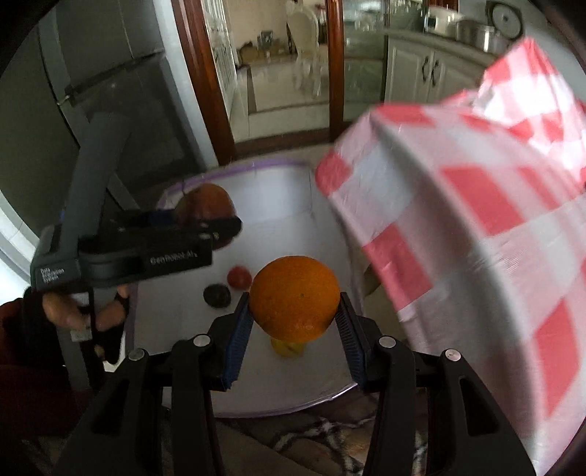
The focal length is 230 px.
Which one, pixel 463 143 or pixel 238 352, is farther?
pixel 463 143

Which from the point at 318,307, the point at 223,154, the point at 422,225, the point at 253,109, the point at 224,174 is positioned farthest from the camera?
the point at 253,109

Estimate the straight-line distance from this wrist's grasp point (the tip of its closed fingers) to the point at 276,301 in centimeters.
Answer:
3.4

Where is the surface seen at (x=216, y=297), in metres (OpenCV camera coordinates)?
(-0.108, 0.075, 0.297)

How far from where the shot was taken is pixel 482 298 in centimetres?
8.7

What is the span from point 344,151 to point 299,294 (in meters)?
0.153

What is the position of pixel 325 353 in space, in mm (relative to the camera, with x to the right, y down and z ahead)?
(41, 141, 267)

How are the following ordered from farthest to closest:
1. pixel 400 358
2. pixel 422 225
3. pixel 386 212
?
1. pixel 386 212
2. pixel 422 225
3. pixel 400 358

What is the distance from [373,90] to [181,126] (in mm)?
1222

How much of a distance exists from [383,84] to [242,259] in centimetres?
144.2

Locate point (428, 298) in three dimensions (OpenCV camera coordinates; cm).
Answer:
(9.1, 3.6, 13.0)

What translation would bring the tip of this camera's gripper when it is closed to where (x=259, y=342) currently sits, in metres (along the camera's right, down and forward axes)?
(-0.047, 0.095, 0.153)

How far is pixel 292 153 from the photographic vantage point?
4.359 ft

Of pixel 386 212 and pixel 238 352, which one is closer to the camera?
pixel 238 352

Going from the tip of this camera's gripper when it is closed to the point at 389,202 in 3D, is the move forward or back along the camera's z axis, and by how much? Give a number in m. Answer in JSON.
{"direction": "forward", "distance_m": 0.029}

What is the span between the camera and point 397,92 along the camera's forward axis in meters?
0.919

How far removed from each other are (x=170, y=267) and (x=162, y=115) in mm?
1340

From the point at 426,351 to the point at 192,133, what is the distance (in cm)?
142.8

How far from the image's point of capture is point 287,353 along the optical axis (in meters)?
0.270

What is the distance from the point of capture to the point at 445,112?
179mm

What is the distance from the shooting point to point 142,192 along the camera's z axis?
136.6 cm

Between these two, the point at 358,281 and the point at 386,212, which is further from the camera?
the point at 358,281

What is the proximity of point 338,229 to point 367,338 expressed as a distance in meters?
0.184

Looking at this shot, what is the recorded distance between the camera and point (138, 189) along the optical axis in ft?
4.427

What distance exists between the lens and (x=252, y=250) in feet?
1.206

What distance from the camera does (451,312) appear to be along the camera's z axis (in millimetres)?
110

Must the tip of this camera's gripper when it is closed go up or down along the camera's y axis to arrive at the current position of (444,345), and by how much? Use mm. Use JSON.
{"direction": "down", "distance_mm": 29}
